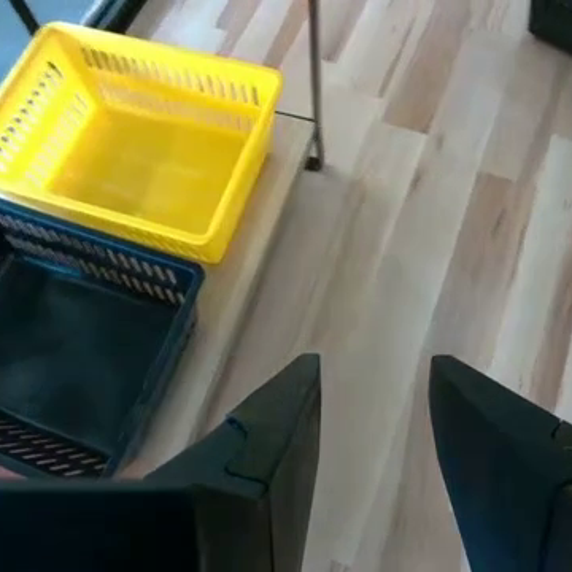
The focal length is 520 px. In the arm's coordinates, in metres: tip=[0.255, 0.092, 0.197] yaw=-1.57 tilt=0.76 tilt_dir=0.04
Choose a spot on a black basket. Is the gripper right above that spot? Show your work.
Black basket: at (34, 343)
Where the gripper would land: (369, 466)
Error right in the image ≈ -0.195 m
Error up in the image ≈ 0.065 m
Image right, in the arm's axes = (cos(yaw), sin(yaw)) = (cos(-1.57), sin(-1.57)) = (0.001, -1.000)
Image up, in the arm's axes = (-sin(yaw), cos(yaw)) = (1.000, 0.001)
Move = error right × image right + error up × image up = -0.195 × (0.001, -1.000) + 0.065 × (1.000, 0.001) = (0.065, 0.195) m
Target = tip + move = (0.255, 0.092) + (0.065, 0.195) = (0.320, 0.287) m
Length of the move = √(0.065² + 0.195²) = 0.206 m
Lined up (within 0.02 m)? 0.206 ≥ 0.02, so no
